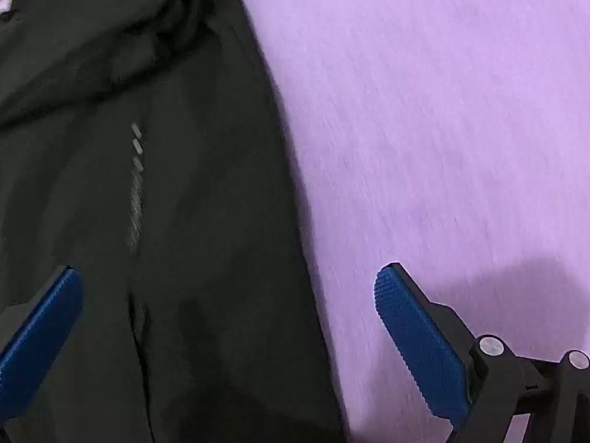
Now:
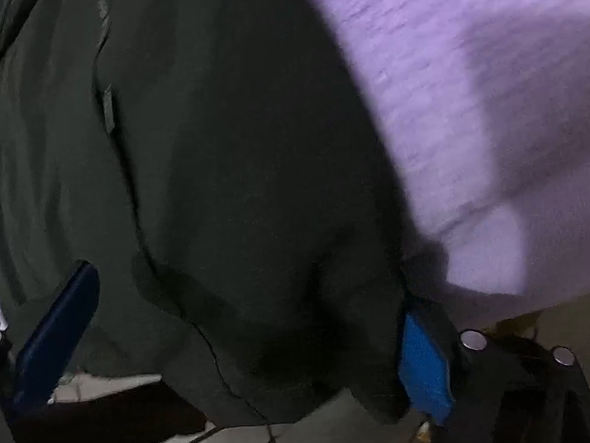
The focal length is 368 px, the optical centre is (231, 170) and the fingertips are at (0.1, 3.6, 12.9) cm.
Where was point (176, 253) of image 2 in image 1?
[167, 425]
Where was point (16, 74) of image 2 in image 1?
[4, 181]
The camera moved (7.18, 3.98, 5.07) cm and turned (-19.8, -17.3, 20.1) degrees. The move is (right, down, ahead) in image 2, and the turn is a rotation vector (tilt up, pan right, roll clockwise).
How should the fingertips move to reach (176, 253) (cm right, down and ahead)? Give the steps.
In image 1: (167, 425)
Lens distortion: large, but it mostly cancels out here
Corrected for the turn = (167, 425) rotated by (19.8, 17.3, -20.1) degrees = (339, 260)
Shift in x = 339 - 176 = 163 px
Pixels from centre = 339 - 231 = 108 px
Depth = (focal length * move right - pixels from centre * move ahead) / shift = (368 * 7.18 - 108 * 5.07) / 163 = (2642.24 - 547.56) / 163 = 2094.68 / 163 = 12.9 cm
Right of the camera = (x - centre x) * depth / focal length = (176 - 231) * 12.9 / 368 = -1.9 cm
Down from the camera = (y - centre y) * depth / focal length = (253 - 170) * 12.9 / 368 = 2.9 cm
Offset = (right, down, depth) - fingertips = (-1.9, 2.9, 12.9) - (0.1, 3.6, 12.9) = (-2.0, -0.7, 0.0) cm
Between the fingers? maybe
